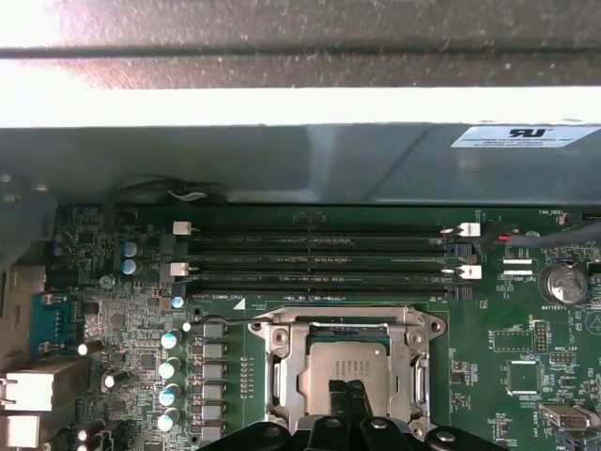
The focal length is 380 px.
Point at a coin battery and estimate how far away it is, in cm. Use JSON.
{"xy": [563, 282], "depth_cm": 19.0}
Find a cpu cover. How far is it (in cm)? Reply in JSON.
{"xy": [282, 377], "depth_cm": 18.9}
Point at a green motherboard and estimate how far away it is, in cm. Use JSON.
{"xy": [527, 348], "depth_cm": 19.4}
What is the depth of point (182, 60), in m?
0.053
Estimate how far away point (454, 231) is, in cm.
18.7
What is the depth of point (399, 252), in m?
0.197
